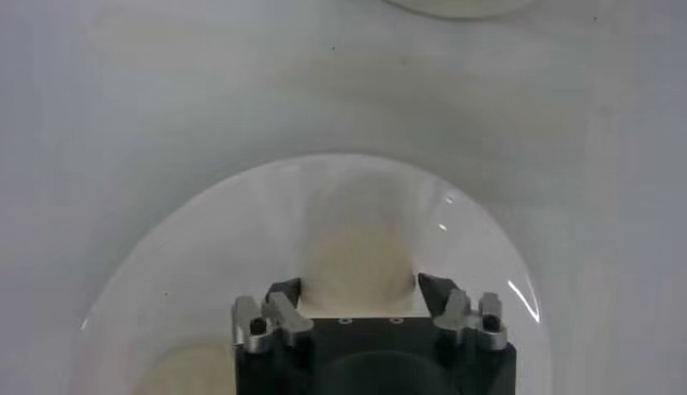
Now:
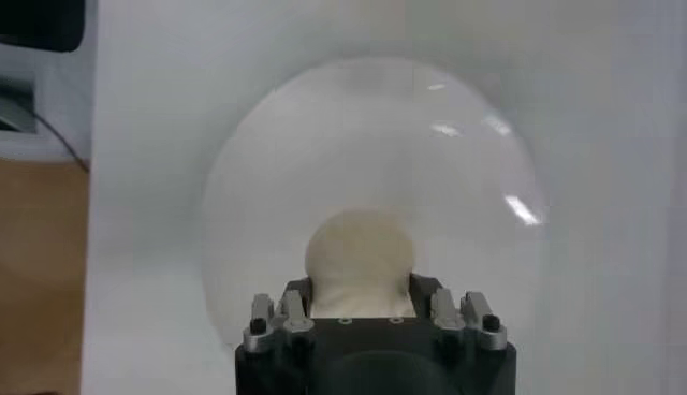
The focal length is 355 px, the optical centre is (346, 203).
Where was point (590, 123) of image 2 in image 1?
[608, 221]
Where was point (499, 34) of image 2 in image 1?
[500, 112]
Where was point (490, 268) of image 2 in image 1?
out of view
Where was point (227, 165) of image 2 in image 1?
[123, 296]
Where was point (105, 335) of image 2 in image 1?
out of view
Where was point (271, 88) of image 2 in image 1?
[194, 184]
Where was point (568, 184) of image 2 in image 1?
[579, 297]
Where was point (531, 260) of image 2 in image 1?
out of view
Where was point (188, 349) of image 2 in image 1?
out of view
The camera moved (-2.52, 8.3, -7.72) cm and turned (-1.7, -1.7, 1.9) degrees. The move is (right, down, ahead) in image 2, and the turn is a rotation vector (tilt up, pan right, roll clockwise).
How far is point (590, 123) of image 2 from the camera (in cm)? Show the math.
In image 1: (608, 221)
Lens distortion: small
Without the rotation = (608, 221) rotated by (1.7, 1.7, -1.9) degrees = (625, 202)
Shift in y = 202 - 123 = 79 px
Pixels from centre = 202 - 203 = -1 px
Depth = (focal length × move down - pixels from centre × move ahead) / shift = (355 × 8.3 - (-1) × (-7.72)) / 79 = (2946.5 - 7.72) / 79 = 2938.78 / 79 = 37.2 cm
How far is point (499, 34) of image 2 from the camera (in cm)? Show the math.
In image 1: (500, 112)
Lens distortion: small
Without the rotation = (500, 112) rotated by (1.7, 1.7, -1.9) degrees = (511, 94)
Shift in y = 94 - 34 = 60 px
Pixels from centre = 94 - 203 = -109 px
Depth = (focal length × move down - pixels from centre × move ahead) / shift = (355 × 8.3 - (-109) × (-7.72)) / 60 = (2946.5 - 841.48) / 60 = 2105.02 / 60 = 35.1 cm
